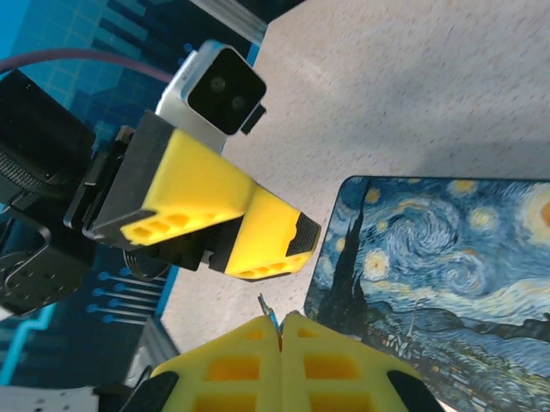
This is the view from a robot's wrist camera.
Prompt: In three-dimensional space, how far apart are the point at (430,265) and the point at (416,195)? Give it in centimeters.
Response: 5.0 centimeters

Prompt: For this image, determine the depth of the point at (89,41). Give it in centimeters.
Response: 65.0 centimeters

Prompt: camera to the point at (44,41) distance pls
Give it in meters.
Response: 0.614 meters

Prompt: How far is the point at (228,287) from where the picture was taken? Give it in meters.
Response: 0.541 meters

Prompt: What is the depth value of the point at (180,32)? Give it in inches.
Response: 28.9 inches

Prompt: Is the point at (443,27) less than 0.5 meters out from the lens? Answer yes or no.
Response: yes

